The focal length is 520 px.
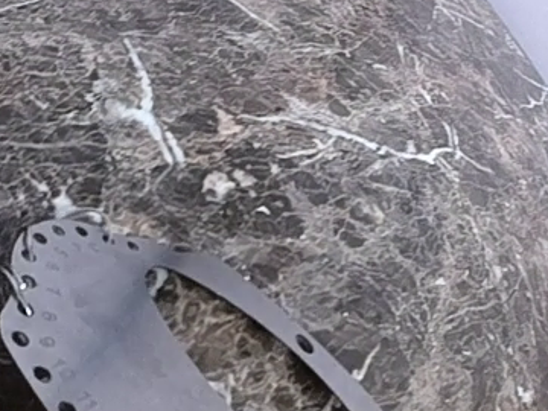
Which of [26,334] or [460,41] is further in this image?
[460,41]

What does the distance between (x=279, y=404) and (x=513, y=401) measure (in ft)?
0.55

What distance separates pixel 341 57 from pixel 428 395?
0.21 m

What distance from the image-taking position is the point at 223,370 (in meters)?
0.17

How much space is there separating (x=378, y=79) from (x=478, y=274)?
0.14 meters

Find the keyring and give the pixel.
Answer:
[87,385]

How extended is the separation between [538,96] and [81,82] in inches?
22.14

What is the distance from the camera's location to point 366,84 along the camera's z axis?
1.072 feet

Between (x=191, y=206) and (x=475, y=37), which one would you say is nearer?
(x=191, y=206)

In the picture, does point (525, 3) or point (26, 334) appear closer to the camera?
point (26, 334)

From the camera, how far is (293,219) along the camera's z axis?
22.9cm

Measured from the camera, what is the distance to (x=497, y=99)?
1.549ft

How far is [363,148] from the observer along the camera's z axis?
0.29 meters

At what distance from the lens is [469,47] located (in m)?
0.50

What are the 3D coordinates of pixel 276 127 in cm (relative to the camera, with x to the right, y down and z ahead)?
(0.2, -3.8, 25.4)

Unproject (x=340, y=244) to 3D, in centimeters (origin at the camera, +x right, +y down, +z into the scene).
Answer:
(3.0, 1.7, 23.8)

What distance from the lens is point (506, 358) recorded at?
11.04 inches

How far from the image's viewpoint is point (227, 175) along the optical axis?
219 millimetres
